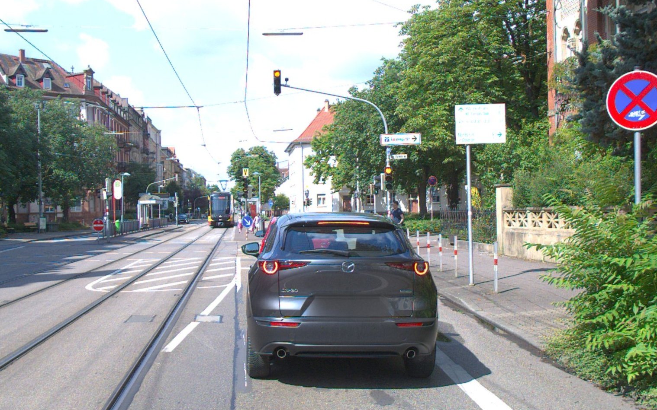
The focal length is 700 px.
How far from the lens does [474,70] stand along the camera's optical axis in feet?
103

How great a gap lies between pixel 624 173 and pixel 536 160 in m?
5.68

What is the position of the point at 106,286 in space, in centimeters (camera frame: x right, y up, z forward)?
(-480, -167, 1492)

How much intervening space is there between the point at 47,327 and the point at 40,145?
4986 cm

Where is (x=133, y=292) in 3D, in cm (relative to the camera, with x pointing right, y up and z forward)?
(-383, -164, 1359)

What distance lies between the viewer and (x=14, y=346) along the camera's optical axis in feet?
26.6

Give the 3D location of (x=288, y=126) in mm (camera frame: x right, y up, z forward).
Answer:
(-3456, 6458, 60546)

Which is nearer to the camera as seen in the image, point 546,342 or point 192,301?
point 546,342

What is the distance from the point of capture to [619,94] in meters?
7.58

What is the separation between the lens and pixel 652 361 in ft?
19.0

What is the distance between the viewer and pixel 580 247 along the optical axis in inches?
284

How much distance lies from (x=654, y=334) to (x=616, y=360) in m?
0.71

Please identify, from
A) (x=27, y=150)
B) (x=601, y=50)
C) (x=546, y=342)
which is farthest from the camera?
(x=27, y=150)

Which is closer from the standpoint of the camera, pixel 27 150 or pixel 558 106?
pixel 558 106

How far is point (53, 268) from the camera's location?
804 inches

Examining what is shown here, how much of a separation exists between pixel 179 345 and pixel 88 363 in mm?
1193

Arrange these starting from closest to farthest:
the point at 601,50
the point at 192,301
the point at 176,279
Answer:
1. the point at 192,301
2. the point at 601,50
3. the point at 176,279

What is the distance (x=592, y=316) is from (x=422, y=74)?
28099 millimetres

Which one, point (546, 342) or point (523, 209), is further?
point (523, 209)

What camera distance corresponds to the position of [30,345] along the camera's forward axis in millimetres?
8105

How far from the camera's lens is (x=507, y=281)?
14.5 meters

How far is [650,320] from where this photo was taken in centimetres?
613

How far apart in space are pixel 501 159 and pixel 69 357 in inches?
654
